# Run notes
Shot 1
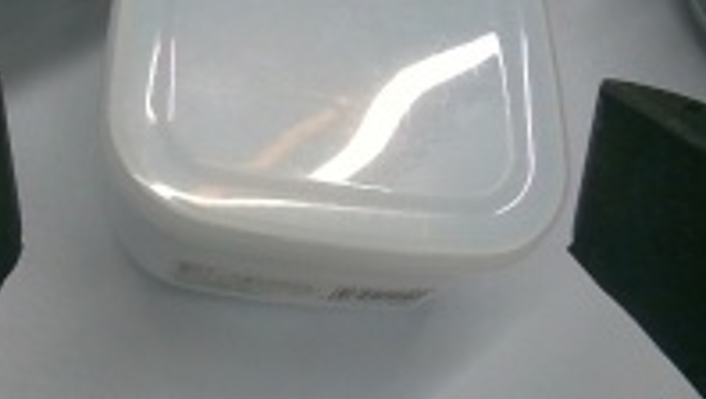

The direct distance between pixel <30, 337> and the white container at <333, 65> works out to 0.107 m.
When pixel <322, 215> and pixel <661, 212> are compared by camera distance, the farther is pixel <322, 215>.
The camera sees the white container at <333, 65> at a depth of 0.186 m.
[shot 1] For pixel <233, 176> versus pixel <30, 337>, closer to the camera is pixel <233, 176>.
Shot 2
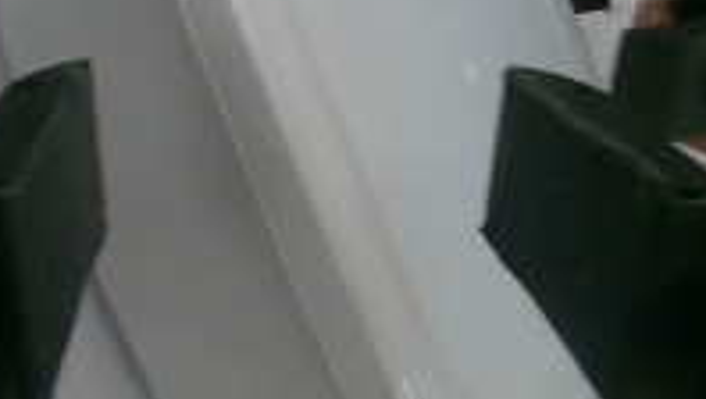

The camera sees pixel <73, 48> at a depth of 0.110 m.
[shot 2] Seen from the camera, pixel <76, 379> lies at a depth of 0.137 m.
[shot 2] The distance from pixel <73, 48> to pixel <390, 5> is 0.052 m.
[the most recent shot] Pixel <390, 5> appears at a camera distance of 0.127 m.
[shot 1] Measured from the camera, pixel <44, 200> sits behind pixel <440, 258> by 0.036 m.
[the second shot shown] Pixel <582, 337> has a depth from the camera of 0.092 m.
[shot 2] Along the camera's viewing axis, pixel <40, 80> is 0.093 m out.
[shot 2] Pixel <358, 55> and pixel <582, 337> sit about 0.051 m from each other.
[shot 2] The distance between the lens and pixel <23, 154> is 0.075 m.
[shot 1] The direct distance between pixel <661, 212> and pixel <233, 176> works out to 0.093 m.
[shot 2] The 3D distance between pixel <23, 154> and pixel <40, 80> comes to 0.021 m.
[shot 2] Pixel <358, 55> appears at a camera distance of 0.117 m.
